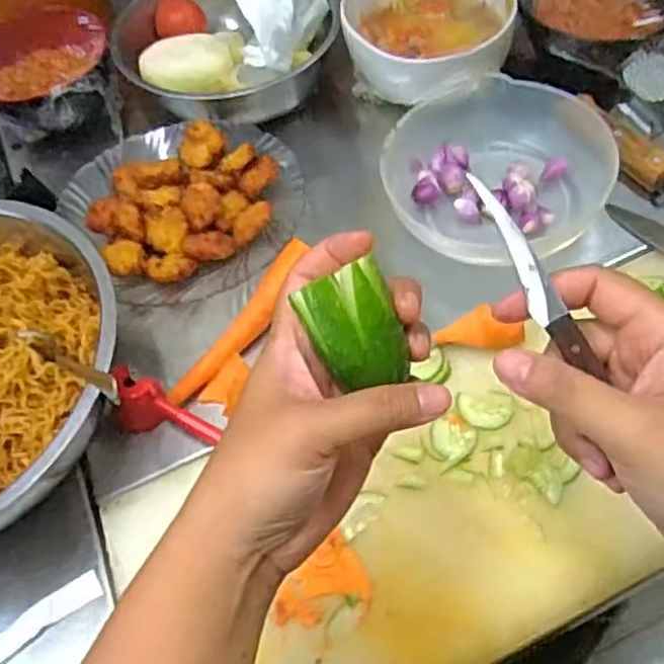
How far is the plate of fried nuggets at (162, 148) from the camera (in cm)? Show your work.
Endpoints: (58, 208), (304, 208)
Actual span ≈ 19.9 cm
Apparent span = 304 - 58 = 246 px
Focal length ≈ 720 px
Depth = focal length · actual span / apparent span = 720 · 19.9 / 246 = 58.2 cm
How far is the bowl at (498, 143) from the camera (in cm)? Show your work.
Endpoints: (379, 170), (618, 170)
Actual span ≈ 19.5 cm
Apparent span = 618 - 379 = 239 px
Depth = focal length · actual span / apparent span = 720 · 19.5 / 239 = 58.7 cm
